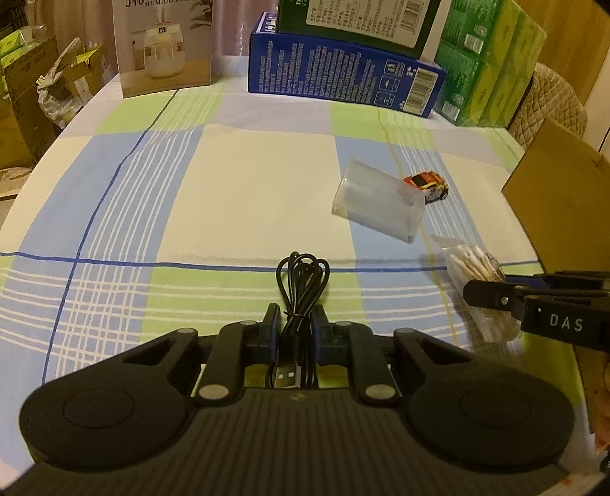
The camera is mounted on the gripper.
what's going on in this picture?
a black gripper is reaching over a table with a checked cloth, where a bundled black cable and a few small items lie in front of some boxes.
Work out how far the point at pixel (427, 185) is from the spot at (483, 52). Give it in centimetres. Return JSON.
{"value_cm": 29.0}
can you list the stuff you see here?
a black gripper, a coiled black cable, a clear plastic cylinder, a small shiny wrapped item, a clear packet of white sticks, several boxes and a checked tablecloth.
